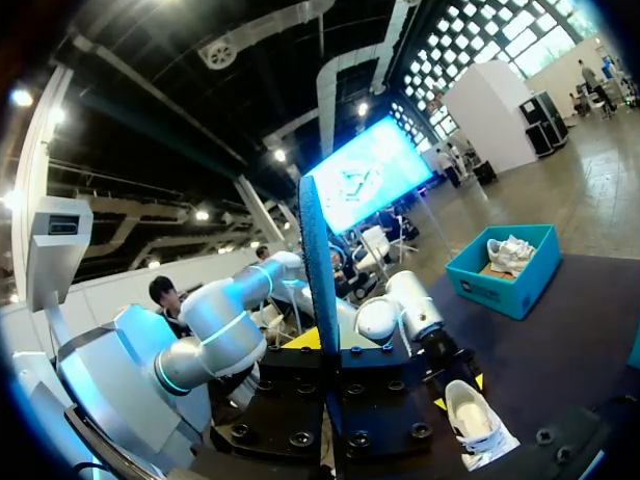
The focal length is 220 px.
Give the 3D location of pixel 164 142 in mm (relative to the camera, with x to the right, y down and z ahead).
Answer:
(-3233, -2008, 3345)

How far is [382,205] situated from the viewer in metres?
1.783

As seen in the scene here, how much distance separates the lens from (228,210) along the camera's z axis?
21.524 ft

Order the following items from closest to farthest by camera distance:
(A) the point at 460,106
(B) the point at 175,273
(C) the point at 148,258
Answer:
1. (B) the point at 175,273
2. (A) the point at 460,106
3. (C) the point at 148,258

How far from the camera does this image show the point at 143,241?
477.4cm

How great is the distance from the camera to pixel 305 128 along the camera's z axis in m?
6.129

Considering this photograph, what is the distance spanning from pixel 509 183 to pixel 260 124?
6.168 meters

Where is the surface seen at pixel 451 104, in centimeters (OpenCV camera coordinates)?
(355.3, -380.5, 437.5)

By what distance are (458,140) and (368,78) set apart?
10.986ft

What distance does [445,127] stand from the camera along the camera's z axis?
17.992 ft

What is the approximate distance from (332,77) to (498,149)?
15.086ft

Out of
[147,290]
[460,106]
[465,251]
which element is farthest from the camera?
[460,106]

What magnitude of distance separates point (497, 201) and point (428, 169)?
2.759 metres

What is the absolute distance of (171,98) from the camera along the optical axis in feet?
9.382

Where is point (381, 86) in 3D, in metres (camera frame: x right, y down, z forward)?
(1.845, -4.815, 5.413)

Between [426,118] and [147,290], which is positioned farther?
[426,118]

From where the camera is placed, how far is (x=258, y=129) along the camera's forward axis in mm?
5268

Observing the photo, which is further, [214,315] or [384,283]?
[384,283]

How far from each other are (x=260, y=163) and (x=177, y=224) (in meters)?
3.187

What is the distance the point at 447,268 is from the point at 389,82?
7723 millimetres

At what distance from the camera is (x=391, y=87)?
5967 millimetres

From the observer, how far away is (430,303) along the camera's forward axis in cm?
47.9

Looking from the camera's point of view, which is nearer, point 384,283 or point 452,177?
point 384,283
